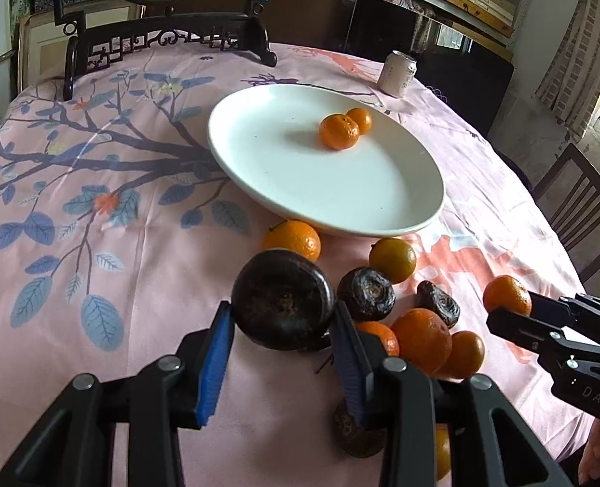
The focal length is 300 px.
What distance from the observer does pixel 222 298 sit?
0.190 metres

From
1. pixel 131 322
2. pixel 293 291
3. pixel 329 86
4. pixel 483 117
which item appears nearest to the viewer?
pixel 293 291

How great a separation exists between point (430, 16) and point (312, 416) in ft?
5.540

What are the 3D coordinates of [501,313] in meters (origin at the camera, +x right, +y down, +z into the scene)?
(0.125, 0.044, 0.149)

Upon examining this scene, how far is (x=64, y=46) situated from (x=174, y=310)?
4.520 feet

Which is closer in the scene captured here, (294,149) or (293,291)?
(293,291)

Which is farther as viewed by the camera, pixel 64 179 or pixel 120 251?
pixel 64 179

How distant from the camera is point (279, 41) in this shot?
101.3 centimetres

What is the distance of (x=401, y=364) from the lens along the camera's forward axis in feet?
0.263

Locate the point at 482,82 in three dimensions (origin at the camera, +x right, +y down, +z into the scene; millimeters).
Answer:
(979, -826, 1170)

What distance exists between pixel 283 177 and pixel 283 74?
11.90 inches

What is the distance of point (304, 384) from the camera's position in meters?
0.167

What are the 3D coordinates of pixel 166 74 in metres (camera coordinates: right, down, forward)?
(-0.209, -0.268, 0.379)

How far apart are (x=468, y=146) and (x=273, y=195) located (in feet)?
1.358

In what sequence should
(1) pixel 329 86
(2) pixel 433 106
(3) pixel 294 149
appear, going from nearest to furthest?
(3) pixel 294 149
(1) pixel 329 86
(2) pixel 433 106

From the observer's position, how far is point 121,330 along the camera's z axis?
6.14 inches

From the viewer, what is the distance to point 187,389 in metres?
0.071

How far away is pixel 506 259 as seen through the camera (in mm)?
288

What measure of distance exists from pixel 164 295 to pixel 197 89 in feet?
1.028

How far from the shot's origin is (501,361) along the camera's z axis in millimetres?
206

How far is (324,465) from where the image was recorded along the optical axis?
135mm

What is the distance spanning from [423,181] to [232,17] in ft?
1.510

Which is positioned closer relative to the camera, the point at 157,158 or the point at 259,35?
the point at 157,158
